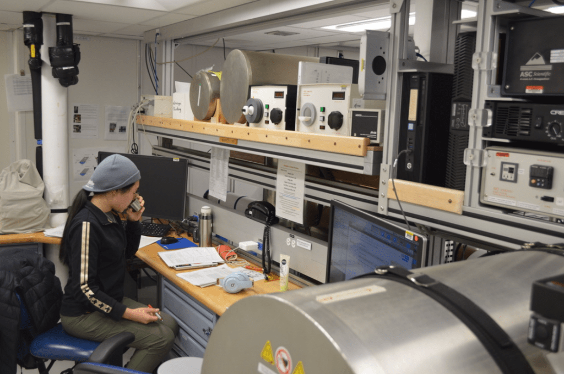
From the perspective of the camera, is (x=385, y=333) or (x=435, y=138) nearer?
(x=385, y=333)

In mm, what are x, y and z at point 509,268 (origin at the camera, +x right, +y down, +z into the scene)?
(368, 132, 789)

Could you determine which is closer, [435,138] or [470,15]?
[435,138]

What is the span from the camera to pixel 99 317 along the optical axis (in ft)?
7.55

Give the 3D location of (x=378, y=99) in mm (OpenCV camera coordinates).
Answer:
(330, -300, 1665)

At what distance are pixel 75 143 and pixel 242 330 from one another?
412 centimetres

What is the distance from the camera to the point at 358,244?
70.9 inches

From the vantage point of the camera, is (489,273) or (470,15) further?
(470,15)

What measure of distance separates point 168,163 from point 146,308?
3.85 ft

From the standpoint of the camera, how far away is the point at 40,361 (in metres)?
2.23

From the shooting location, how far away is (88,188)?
230 cm

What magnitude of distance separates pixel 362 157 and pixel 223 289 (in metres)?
0.98

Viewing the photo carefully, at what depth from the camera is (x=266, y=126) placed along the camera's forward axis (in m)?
2.27

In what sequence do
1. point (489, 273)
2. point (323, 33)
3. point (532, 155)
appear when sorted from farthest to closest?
point (323, 33) → point (532, 155) → point (489, 273)

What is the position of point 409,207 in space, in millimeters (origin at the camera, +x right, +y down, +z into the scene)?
(412, 65, 1576)

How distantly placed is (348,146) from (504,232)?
630 mm

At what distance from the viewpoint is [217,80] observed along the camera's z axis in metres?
2.73

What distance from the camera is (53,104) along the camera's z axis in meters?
3.36

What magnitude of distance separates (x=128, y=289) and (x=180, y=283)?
1196 millimetres

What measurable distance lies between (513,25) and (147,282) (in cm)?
370

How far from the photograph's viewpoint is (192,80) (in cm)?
283

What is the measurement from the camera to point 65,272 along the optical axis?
343 centimetres

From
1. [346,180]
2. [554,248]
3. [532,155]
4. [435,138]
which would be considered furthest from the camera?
[346,180]
